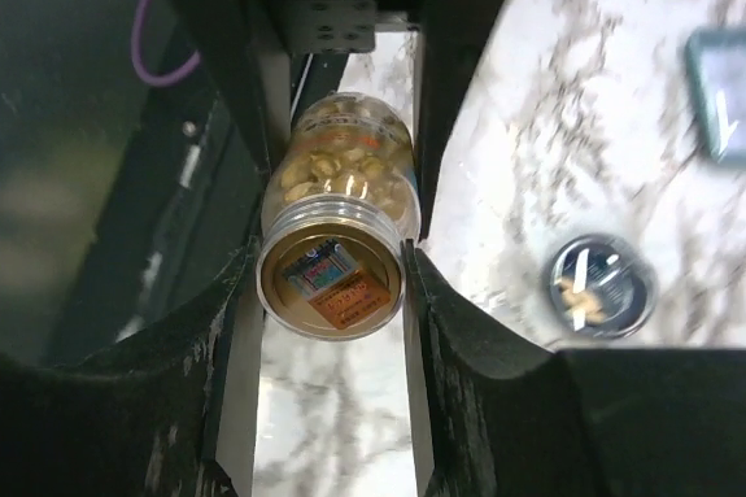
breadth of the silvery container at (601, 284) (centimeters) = 7
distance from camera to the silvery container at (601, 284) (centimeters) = 37
